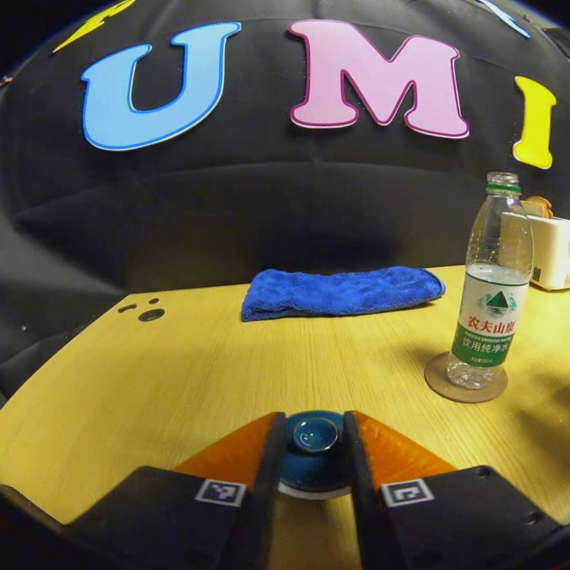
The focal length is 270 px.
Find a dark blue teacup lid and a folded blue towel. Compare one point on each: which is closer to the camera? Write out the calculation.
Dark blue teacup lid: pixel (314, 439), depth: about 11.4 cm
Folded blue towel: pixel (342, 292), depth: about 47.8 cm
Depths: 11.4 < 47.8
Answer: dark blue teacup lid
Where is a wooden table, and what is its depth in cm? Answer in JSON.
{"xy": [170, 371], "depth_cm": 29.8}
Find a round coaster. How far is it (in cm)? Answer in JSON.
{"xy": [466, 386], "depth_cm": 22.5}
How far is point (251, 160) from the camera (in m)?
0.424
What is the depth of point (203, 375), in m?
0.290
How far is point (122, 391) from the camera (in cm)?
24.9
